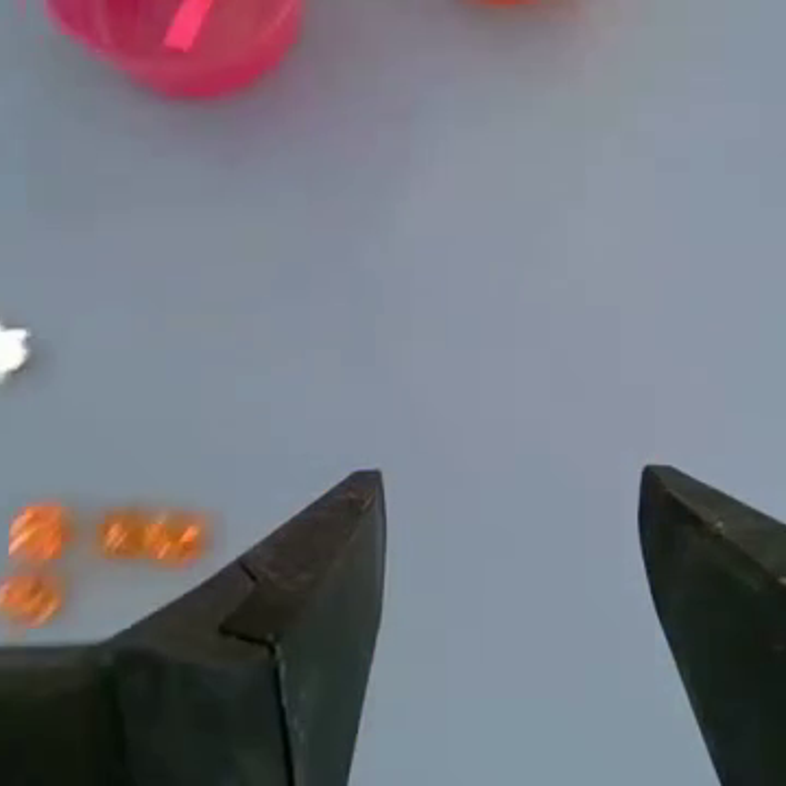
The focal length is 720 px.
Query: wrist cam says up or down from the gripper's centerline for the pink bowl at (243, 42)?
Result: The gripper should go up.
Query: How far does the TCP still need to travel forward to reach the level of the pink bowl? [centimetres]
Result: 26.2 cm more.
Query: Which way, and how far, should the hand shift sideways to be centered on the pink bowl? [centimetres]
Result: Just about 10.1 cm to the left.
